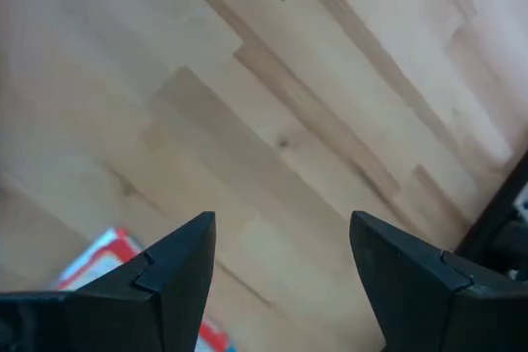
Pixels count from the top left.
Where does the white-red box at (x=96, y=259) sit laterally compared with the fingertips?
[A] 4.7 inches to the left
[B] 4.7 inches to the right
[A]

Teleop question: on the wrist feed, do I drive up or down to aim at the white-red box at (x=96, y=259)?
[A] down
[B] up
[A]

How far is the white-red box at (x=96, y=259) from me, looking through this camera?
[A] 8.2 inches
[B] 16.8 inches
[A]

